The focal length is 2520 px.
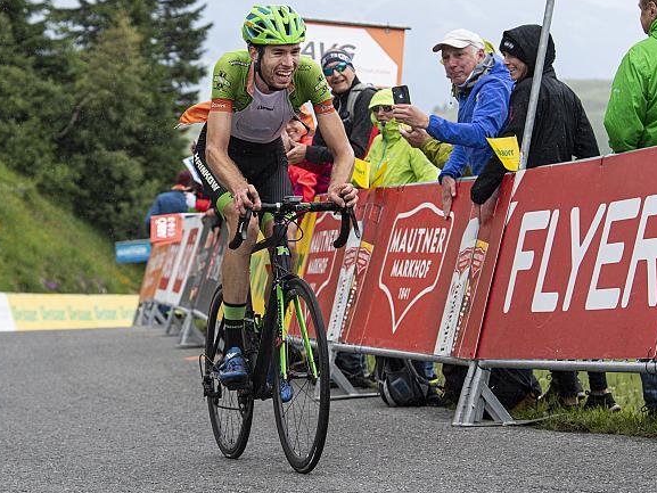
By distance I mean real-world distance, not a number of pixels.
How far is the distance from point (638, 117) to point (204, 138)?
2.37m

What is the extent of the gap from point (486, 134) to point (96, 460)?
384cm

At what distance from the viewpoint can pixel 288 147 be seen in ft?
68.1

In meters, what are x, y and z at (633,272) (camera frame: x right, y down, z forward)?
(1.54, 0.13, 12.75)

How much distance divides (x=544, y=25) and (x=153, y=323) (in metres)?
30.4

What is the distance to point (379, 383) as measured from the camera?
17.7 meters

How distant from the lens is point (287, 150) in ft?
67.7

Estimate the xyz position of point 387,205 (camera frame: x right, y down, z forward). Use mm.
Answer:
(424, -294, 18077)

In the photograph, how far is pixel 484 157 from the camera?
53.4 ft

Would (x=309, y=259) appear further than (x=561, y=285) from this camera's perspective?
Yes

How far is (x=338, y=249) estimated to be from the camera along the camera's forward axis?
19585 mm

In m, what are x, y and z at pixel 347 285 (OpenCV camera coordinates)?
(0.14, 0.29, 18.66)

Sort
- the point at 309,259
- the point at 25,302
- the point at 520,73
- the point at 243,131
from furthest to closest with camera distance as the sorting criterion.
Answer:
the point at 25,302
the point at 309,259
the point at 520,73
the point at 243,131

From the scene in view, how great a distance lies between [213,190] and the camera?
12914mm

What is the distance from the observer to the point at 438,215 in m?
16.5

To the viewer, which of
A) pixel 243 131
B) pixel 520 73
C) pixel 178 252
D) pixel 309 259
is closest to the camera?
pixel 243 131

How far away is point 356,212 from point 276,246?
6.74 meters

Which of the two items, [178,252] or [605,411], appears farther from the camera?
[178,252]

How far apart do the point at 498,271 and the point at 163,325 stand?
30.0 metres

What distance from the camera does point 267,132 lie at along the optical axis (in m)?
13.0

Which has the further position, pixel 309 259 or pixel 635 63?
pixel 309 259

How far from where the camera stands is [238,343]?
507 inches

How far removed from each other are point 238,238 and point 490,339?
127 inches
